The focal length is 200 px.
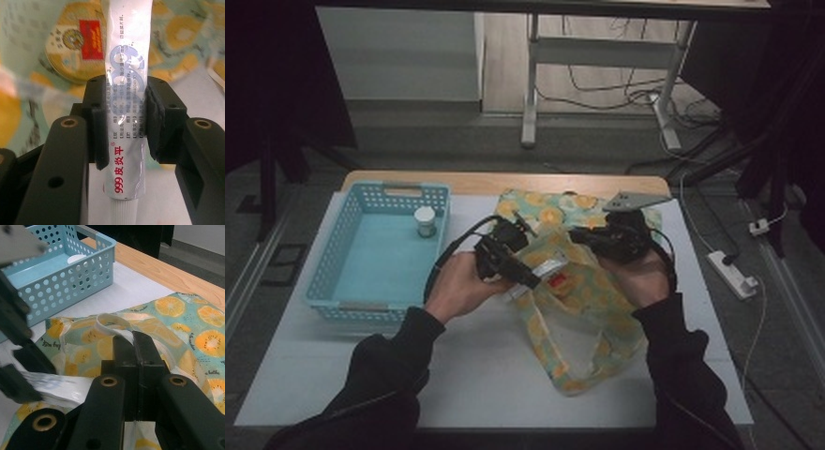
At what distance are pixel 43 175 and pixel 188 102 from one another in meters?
0.190

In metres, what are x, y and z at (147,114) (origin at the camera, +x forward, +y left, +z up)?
(0.088, -0.015, -0.001)

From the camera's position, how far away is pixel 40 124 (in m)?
0.173

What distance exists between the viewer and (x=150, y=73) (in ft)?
0.671

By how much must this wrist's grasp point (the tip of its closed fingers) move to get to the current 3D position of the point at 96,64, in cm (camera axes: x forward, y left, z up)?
(7.6, 1.9, 3.9)

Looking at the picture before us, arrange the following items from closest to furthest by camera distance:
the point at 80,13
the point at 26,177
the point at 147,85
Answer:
the point at 26,177 < the point at 147,85 < the point at 80,13

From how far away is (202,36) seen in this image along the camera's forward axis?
227 millimetres

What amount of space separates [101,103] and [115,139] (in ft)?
0.058

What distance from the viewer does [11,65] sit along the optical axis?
169 mm

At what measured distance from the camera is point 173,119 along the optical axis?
2.96 inches

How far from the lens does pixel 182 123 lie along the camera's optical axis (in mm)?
76

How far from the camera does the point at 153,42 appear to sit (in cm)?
21.0

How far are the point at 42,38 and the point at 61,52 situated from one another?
0.020 m

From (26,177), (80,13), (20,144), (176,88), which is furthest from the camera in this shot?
(176,88)

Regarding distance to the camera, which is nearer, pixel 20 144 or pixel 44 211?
pixel 44 211

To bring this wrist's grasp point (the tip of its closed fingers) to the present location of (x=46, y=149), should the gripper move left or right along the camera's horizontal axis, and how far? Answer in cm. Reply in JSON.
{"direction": "left", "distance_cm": 2.4}

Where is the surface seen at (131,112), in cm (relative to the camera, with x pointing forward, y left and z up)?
(8.4, -0.8, 0.0)

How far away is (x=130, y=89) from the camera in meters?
0.083

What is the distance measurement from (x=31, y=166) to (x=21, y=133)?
0.108 metres

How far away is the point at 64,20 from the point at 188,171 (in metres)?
0.170

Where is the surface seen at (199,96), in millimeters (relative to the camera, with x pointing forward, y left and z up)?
(217, -92, 17)

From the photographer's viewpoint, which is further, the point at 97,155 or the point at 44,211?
the point at 97,155

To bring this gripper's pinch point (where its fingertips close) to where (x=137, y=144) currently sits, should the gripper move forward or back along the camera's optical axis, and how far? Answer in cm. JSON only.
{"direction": "back", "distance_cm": 1.9}

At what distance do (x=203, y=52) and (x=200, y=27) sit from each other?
2.8 cm

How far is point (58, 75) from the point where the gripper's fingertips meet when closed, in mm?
91

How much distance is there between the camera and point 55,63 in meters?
0.178

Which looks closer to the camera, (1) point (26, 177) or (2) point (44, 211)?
(2) point (44, 211)
